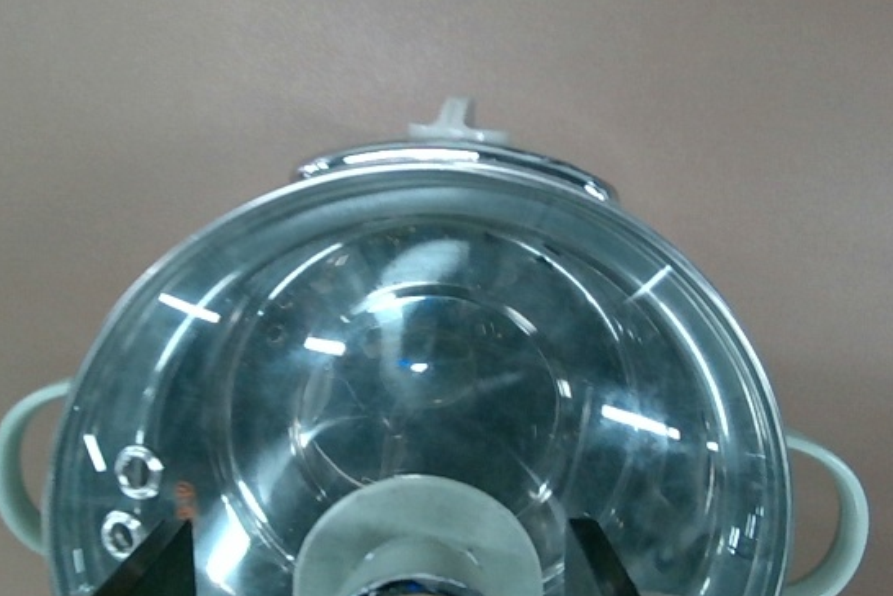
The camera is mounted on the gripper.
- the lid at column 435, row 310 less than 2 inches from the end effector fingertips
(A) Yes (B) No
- B
